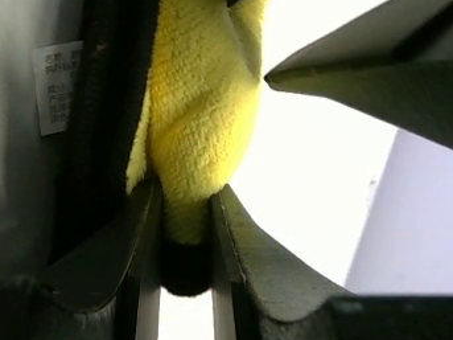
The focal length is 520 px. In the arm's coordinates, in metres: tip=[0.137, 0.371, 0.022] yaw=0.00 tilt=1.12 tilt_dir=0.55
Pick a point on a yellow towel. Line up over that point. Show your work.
Yellow towel: at (201, 99)
Spot straight below the gripper: (130, 178)
Offset right in the image ≈ -0.009 m (measured in the arm's xy plane; from this camera angle, the point appears right of the landing spot)
Offset up in the image ≈ 0.032 m
Image right, in the arm's axes = (cos(yaw), sin(yaw)) = (cos(0.00), sin(0.00)) = (1.000, 0.000)
Image up, in the arm's axes = (-sin(yaw), cos(yaw)) = (0.000, 1.000)
Move = offset right × image right + offset up × image up = -0.009 × (1.000, 0.000) + 0.032 × (0.000, 1.000) = (-0.009, 0.032) m
Target = tip + move = (0.137, 0.371) + (-0.009, 0.032) = (0.128, 0.403) m
Length of the move = √((-0.009)² + 0.032²) = 0.033 m
Lined up before the move (within 0.02 m)? 0.033 ≥ 0.02, so no
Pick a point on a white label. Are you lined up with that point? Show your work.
White label: at (54, 64)
Spot straight below the gripper: (130, 178)
Offset right in the image ≈ -0.029 m
Offset up in the image ≈ 0.042 m
Image right, in the arm's axes = (cos(yaw), sin(yaw)) = (cos(0.00), sin(0.00)) = (1.000, 0.000)
Image up, in the arm's axes = (-sin(yaw), cos(yaw)) = (0.000, 1.000)
Move = offset right × image right + offset up × image up = -0.029 × (1.000, 0.000) + 0.042 × (0.000, 1.000) = (-0.029, 0.042) m
Target = tip + move = (0.137, 0.371) + (-0.029, 0.042) = (0.108, 0.413) m
Length of the move = √((-0.029)² + 0.042²) = 0.051 m
Lined up (within 0.02 m)? 0.051 ≥ 0.02, so no
